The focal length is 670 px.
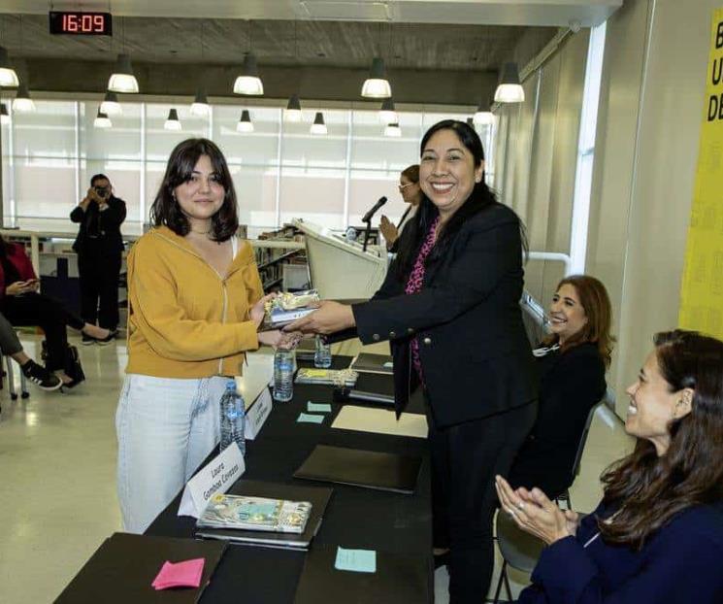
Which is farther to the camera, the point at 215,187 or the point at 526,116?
the point at 526,116

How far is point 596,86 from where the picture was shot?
20.5ft

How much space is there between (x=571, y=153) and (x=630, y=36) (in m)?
1.86

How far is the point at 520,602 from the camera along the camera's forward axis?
1.53 metres

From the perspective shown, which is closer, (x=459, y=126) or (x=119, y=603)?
(x=119, y=603)

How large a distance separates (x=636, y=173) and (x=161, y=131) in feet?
38.8

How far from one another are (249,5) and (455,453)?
496cm

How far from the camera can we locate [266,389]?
7.30 ft

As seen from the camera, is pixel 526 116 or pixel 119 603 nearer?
pixel 119 603

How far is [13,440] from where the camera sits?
4.03 metres

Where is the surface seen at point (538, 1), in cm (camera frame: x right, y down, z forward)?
(139, -237, 533)

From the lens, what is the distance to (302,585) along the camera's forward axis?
118 centimetres

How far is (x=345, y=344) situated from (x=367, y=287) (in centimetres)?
41

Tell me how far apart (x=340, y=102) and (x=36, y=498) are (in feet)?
38.2

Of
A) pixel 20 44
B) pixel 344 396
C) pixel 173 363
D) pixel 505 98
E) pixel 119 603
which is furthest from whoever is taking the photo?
pixel 20 44

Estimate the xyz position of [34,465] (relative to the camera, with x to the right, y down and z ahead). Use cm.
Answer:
(-177, 89, 366)

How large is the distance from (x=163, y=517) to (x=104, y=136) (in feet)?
47.7

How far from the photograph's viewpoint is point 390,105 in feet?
33.7

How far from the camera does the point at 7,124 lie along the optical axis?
14.5 m

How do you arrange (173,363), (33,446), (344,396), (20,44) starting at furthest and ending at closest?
(20,44) > (33,446) > (344,396) > (173,363)

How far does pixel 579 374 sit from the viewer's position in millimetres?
2139

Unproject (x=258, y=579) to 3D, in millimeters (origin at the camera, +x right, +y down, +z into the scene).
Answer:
(-184, 496, 1209)

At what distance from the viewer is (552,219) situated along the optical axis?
7.63 m
